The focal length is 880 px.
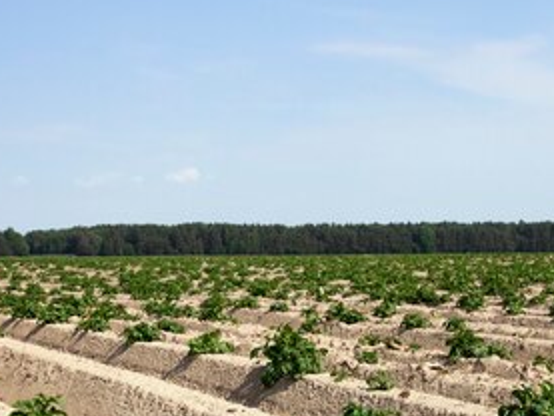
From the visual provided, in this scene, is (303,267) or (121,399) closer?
(121,399)

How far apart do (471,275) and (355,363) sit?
2505cm

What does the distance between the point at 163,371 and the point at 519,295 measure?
44.9 ft

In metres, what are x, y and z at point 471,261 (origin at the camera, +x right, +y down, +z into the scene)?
(13.70, 3.76, 61.88)

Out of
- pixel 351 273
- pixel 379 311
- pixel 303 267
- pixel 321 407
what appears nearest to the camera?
pixel 321 407

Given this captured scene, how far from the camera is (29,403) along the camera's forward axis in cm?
1185

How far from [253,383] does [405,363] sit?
2.77 m

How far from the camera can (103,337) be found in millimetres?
21167

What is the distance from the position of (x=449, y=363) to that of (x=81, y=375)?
653cm

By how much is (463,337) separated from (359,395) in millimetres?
3812

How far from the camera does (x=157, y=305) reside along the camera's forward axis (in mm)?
27970

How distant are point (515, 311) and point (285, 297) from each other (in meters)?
8.72

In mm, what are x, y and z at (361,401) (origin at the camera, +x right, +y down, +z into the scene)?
(1238, 2843, 12796)

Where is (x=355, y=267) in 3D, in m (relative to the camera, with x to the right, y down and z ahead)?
(4.74, 3.61, 53.45)

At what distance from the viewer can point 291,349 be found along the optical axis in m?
14.7

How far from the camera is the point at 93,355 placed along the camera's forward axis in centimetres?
2086

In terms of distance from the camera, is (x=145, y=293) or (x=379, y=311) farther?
(x=145, y=293)

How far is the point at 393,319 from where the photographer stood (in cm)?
2353

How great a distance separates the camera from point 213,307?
25.9m

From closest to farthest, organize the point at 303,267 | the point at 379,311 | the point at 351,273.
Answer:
1. the point at 379,311
2. the point at 351,273
3. the point at 303,267

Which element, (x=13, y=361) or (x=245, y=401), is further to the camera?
(x=13, y=361)

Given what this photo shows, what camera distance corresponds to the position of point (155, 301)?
2937 centimetres

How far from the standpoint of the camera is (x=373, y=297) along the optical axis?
28155 millimetres
